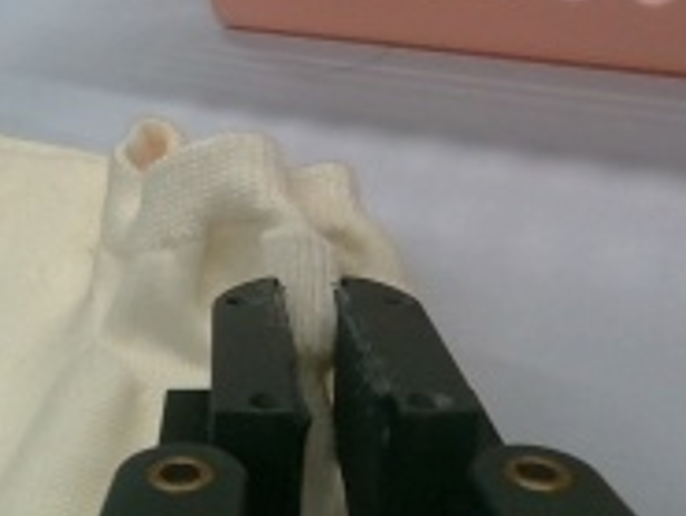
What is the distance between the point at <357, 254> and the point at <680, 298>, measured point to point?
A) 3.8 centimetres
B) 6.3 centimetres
B)
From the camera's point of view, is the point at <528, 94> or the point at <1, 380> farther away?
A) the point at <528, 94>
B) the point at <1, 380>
A)
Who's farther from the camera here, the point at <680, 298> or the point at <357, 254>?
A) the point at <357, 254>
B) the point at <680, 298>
B)
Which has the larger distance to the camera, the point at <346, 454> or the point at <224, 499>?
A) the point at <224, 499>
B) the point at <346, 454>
B)
